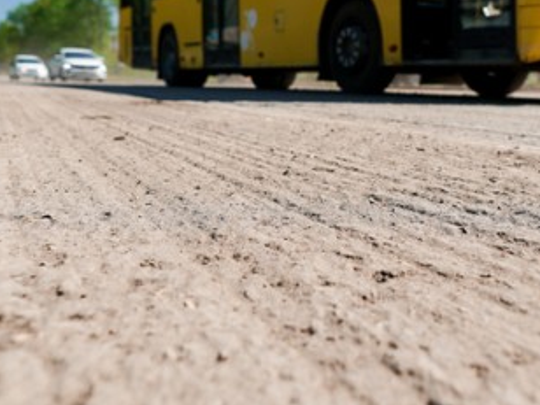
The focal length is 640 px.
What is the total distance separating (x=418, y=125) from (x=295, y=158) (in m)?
1.44

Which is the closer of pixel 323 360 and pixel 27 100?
pixel 323 360

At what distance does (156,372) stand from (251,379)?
9cm

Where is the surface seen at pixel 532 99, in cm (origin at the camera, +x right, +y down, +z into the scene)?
(314, -123, 726)

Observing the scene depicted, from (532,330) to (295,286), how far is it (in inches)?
13.0

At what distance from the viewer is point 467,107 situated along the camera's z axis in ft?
16.9

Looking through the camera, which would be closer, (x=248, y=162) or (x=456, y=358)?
(x=456, y=358)

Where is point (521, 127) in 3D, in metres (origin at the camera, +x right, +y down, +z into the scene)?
(1.36, -0.41, 3.31)

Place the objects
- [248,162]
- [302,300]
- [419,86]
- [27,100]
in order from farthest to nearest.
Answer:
[419,86]
[27,100]
[248,162]
[302,300]

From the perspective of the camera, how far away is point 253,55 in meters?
9.60

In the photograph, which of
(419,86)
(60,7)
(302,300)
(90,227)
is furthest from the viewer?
(60,7)

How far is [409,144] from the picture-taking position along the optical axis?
245 cm

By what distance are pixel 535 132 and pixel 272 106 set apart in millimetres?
2444

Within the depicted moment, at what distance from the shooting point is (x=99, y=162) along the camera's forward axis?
213 centimetres

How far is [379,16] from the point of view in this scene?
22.6ft

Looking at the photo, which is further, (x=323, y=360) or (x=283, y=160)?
(x=283, y=160)

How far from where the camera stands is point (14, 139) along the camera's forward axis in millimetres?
2774

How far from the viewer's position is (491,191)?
1532mm

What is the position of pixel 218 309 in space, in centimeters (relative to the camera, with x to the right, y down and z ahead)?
(-6, 13, 86)

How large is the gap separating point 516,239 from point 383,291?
14.2 inches

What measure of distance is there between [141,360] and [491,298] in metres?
0.45

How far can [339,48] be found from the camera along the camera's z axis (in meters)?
7.77

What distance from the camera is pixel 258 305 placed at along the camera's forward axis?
866 mm
